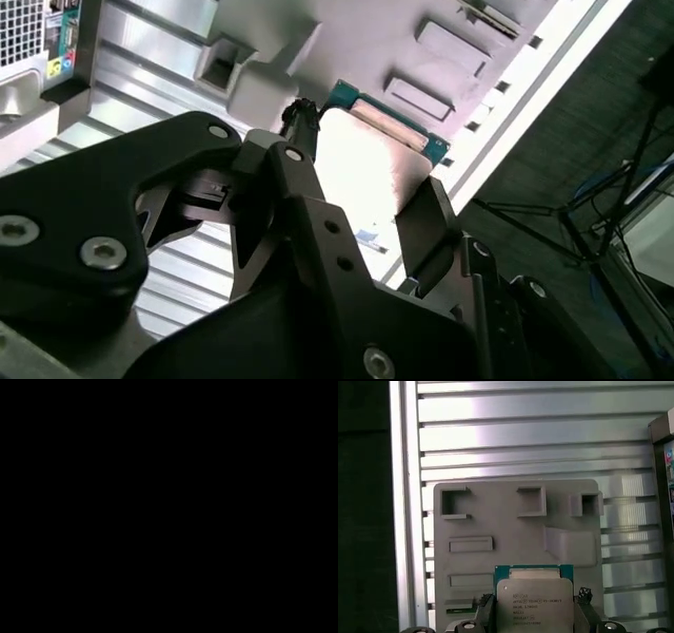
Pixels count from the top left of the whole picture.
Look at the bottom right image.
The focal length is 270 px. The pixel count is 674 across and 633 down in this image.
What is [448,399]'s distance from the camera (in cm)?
36.8

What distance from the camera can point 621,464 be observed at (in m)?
0.369

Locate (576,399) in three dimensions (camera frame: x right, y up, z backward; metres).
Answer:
(0.098, 0.149, -0.370)

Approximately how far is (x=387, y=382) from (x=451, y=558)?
1.131 m

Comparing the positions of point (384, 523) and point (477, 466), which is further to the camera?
point (384, 523)

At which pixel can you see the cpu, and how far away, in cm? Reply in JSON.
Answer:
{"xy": [534, 608], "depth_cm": 15.0}

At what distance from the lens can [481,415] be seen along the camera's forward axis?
1.205 feet

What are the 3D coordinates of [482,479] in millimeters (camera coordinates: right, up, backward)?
(-31, 37, -366)

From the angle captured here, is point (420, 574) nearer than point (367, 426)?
Yes

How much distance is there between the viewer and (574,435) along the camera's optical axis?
1.208ft

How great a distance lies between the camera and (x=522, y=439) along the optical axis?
367 millimetres

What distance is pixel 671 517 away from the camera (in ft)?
1.143

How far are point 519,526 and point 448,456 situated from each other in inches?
5.23

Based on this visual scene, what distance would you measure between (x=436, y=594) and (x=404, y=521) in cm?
10.2

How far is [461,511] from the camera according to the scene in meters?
0.358

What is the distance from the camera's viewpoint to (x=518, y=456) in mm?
367

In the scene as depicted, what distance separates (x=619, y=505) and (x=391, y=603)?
1.108 m
